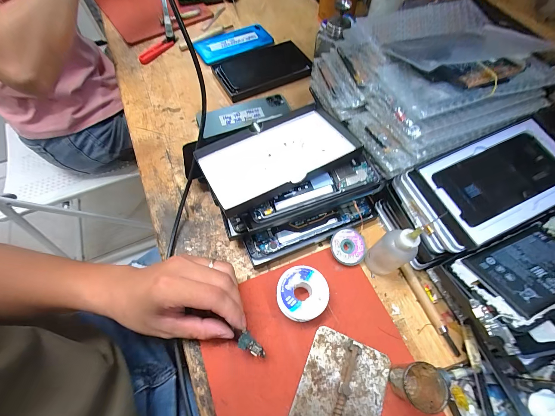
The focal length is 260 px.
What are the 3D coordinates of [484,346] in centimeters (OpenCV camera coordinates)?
(21.3, 14.3, 26.6)

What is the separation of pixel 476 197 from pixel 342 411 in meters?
0.25

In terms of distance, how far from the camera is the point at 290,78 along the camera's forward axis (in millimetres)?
477

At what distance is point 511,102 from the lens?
270mm

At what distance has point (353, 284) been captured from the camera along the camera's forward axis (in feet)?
1.01

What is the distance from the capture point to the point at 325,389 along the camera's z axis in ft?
0.84

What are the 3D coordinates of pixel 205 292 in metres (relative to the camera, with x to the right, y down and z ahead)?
(-0.065, 0.078, 0.236)

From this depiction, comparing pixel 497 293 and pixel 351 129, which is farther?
pixel 351 129

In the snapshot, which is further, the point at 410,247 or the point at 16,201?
the point at 16,201

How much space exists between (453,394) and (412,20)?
0.41 meters

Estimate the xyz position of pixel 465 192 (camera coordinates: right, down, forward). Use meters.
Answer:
(0.198, -0.017, 0.272)

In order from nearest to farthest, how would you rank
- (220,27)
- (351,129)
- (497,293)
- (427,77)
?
(497,293) → (427,77) → (351,129) → (220,27)

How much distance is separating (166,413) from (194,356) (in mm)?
191

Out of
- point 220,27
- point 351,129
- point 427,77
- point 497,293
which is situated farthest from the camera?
point 220,27

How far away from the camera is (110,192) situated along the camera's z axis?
1087 millimetres

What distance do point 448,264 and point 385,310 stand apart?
0.279 feet

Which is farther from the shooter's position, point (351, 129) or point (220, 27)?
point (220, 27)

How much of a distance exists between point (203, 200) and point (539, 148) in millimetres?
407

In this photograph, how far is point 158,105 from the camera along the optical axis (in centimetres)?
44.4

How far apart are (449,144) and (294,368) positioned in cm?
28.8

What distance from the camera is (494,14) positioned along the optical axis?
38.2 centimetres

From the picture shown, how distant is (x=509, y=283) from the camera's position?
23.8 cm

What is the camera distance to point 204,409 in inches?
10.01
